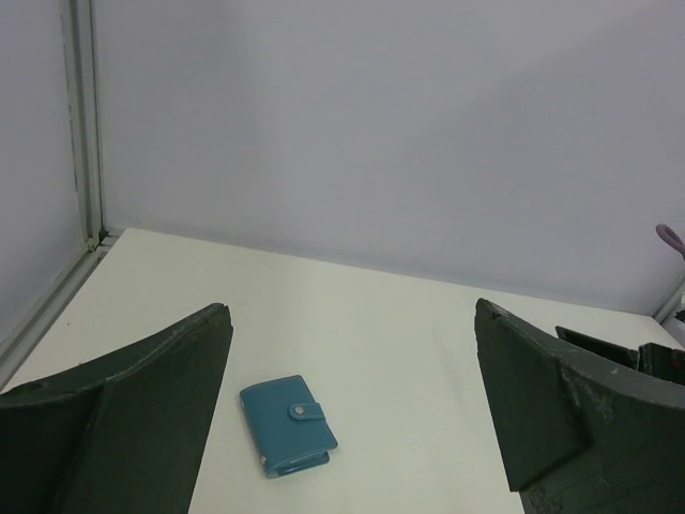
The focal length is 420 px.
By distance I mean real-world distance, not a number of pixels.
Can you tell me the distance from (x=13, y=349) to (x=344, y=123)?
0.53m

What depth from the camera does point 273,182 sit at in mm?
707

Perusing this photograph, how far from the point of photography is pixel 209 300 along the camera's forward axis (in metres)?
0.61

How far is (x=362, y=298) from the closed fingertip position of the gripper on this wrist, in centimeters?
56.6

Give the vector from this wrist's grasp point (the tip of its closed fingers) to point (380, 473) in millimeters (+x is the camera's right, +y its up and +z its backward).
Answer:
(34, -214, -299)

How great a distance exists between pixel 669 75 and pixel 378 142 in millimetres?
480

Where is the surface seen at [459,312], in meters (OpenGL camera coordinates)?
(0.201, -0.098, -0.751)

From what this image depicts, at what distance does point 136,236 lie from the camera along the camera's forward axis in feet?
2.31

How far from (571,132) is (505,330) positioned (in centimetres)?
71.5

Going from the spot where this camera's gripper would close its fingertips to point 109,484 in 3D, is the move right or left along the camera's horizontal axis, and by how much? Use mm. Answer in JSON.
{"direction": "left", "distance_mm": 45}

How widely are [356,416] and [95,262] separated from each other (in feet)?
1.57

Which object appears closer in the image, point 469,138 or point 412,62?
point 412,62

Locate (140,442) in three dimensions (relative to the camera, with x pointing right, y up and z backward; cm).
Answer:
(-4.4, -3.9, -8.7)

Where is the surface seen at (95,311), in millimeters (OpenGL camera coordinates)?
(-330, -70, -543)

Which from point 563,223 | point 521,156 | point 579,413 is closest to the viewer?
point 579,413

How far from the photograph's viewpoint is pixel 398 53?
0.61 m

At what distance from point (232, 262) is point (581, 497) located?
67.2 cm

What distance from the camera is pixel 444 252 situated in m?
0.81

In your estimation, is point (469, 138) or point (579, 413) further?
point (469, 138)

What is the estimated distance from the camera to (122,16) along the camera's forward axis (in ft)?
1.83

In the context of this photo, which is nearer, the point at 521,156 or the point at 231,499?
the point at 231,499

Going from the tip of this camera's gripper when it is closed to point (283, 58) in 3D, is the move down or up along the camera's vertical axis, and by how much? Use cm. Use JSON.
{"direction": "up", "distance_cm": 30.8}

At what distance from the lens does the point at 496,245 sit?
818 mm

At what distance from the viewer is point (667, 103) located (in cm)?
69.2

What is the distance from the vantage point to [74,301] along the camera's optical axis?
54.6 centimetres

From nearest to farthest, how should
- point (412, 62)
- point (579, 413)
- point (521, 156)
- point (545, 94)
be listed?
point (579, 413) → point (412, 62) → point (545, 94) → point (521, 156)

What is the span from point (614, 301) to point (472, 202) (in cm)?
45.7
